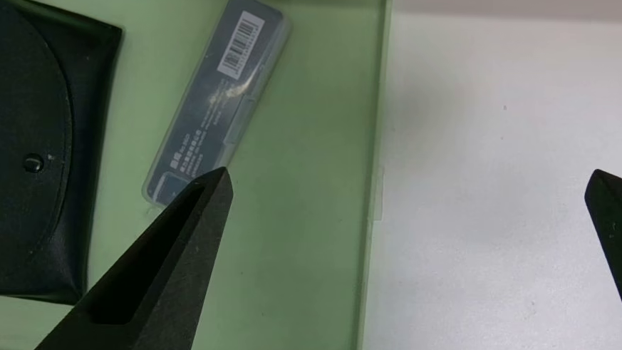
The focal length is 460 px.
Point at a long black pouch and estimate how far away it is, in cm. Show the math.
Position in the image: (35, 50)
Edge pixels: (11, 295), (42, 4)
Size in the image = sqrt((42 - 11)**2 + (295 - 4)**2) = 293 px
Actual size ~ 16.0 cm
Distance = focal length * actual size / size in the image = 460 * 16.0 / 293 = 25.1 cm
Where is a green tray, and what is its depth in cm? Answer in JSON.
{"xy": [276, 346], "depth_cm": 27.3}
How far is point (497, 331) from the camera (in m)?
0.26
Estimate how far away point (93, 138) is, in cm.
26.0
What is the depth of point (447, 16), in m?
0.25
